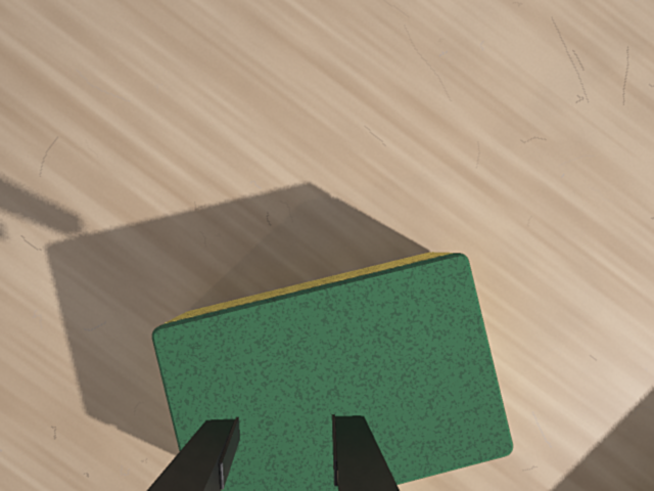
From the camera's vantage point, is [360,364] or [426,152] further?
[426,152]

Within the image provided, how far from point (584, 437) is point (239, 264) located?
14.0 cm

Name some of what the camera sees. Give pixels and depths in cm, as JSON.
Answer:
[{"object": "sponge", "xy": [340, 364], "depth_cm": 13.9}]

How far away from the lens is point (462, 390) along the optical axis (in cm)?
14.0

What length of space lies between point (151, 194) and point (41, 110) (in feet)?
0.16

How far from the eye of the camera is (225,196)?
172mm

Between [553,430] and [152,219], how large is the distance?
163 mm

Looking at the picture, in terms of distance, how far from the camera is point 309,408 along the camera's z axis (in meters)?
0.14

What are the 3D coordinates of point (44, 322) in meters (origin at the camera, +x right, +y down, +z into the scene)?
(-0.099, 0.027, 0.169)

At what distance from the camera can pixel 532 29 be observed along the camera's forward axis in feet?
0.58

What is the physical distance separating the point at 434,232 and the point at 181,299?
9.4 centimetres

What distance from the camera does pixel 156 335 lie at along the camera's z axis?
0.14m

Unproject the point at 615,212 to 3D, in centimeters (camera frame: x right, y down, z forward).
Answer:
(10.6, -1.2, 17.7)

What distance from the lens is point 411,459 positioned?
0.14 m

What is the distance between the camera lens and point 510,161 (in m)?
0.18

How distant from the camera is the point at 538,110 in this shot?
0.578 ft
